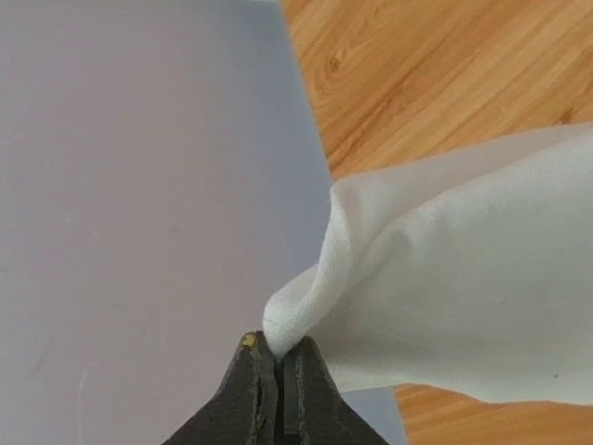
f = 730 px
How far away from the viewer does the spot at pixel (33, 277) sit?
around 42.6 cm
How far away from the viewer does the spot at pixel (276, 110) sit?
around 56.0 cm
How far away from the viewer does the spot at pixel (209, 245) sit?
around 48.8 cm
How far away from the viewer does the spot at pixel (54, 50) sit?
around 49.0 cm
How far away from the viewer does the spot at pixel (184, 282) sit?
around 47.0 cm
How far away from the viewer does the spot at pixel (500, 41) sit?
around 35.3 cm
